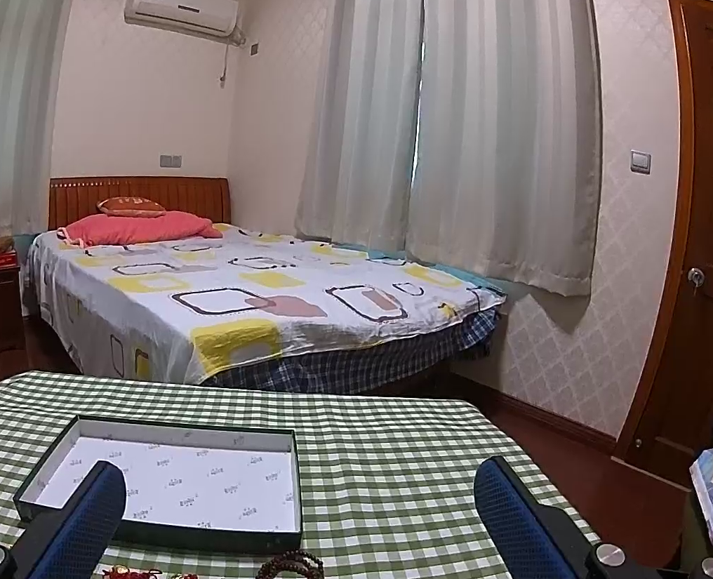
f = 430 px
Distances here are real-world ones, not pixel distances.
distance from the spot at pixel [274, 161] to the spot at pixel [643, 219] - 2.28 metres
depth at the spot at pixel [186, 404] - 0.70 metres
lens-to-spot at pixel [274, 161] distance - 2.85 metres
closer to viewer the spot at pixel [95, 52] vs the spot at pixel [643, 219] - the spot at pixel [643, 219]
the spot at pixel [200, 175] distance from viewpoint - 3.01 metres
